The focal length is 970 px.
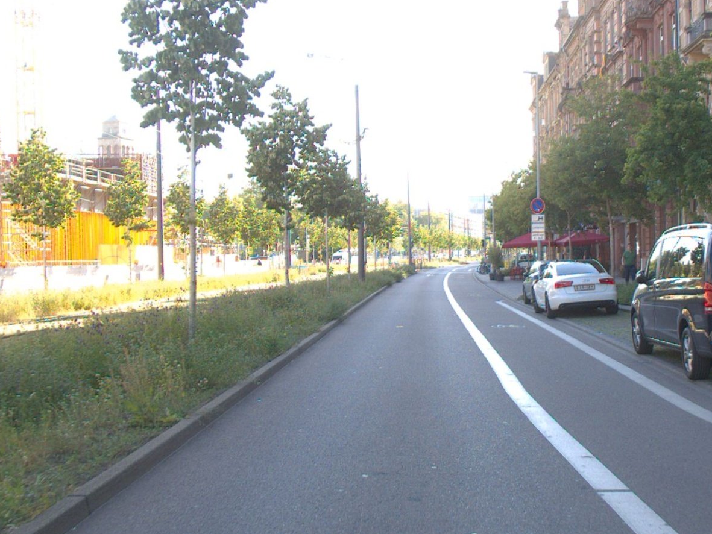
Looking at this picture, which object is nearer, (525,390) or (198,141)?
(525,390)

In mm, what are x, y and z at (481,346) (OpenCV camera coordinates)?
(2073, 1260, 15960)

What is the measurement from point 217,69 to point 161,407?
23.0 ft

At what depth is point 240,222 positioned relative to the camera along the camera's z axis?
64941mm

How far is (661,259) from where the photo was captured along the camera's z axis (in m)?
13.9

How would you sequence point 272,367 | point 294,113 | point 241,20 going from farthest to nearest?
point 294,113
point 241,20
point 272,367

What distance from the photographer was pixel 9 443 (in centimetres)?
747

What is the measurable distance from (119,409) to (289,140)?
15.6 metres

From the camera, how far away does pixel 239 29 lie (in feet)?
49.5

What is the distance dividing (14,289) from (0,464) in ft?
94.8

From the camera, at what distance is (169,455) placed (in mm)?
7375

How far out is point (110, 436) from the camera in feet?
25.1

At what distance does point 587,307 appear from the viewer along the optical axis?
26.1 meters

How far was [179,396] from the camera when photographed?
9.21 m

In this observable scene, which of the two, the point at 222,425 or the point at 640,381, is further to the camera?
the point at 640,381

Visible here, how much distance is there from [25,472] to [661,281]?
33.3ft

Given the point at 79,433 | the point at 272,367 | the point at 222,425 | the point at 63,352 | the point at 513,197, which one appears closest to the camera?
the point at 79,433

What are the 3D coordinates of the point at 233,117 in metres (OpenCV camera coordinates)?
(-1.79, -2.10, 14.52)

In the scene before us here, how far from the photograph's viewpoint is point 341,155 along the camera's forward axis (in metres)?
34.1

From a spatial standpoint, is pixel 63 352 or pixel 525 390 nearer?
pixel 63 352

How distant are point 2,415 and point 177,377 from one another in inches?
76.0

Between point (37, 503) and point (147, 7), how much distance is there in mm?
9889

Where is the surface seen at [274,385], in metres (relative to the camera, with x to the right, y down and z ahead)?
(-0.93, 1.30, 11.29)
